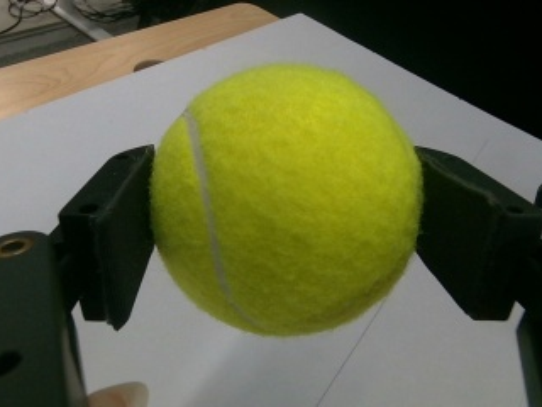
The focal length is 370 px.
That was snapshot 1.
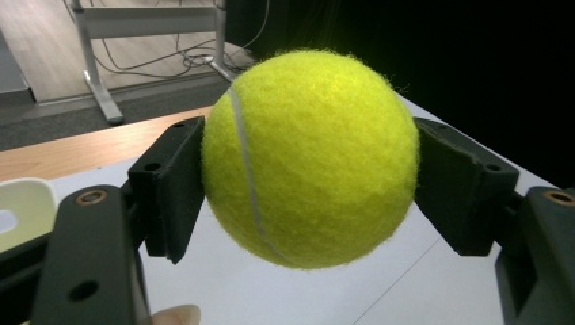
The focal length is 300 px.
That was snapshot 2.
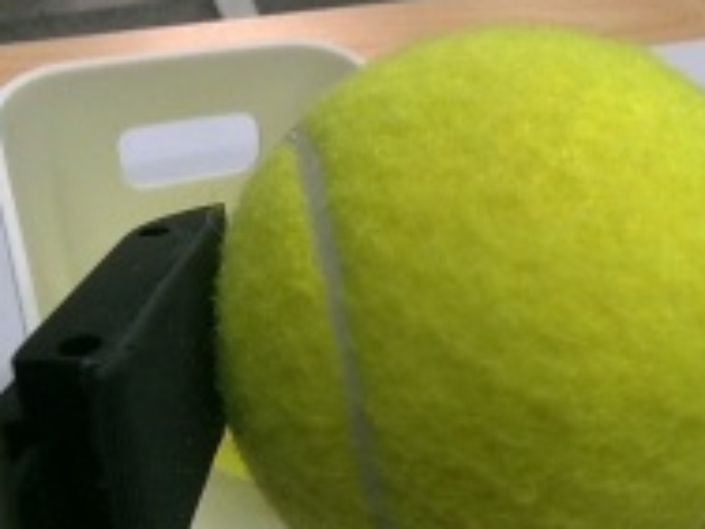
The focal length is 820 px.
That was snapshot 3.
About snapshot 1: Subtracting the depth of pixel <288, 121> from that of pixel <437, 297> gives 7.7 inches.
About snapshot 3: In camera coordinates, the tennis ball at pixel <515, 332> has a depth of 2.3 inches.
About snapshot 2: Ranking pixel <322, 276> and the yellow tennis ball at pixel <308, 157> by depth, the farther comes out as pixel <322, 276>.
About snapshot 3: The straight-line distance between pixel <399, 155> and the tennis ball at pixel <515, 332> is 0.7 inches.
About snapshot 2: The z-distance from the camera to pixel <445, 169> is 3.4 inches.
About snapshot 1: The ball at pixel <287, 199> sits 2.4 inches from the camera.
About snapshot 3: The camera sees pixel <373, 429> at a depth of 2.5 inches.
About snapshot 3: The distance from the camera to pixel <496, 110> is 2.6 inches.
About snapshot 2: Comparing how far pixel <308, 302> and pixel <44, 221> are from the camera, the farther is pixel <308, 302>.
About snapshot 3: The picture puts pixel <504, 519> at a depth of 2.4 inches.
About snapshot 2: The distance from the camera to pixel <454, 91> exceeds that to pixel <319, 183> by 39.8 inches.
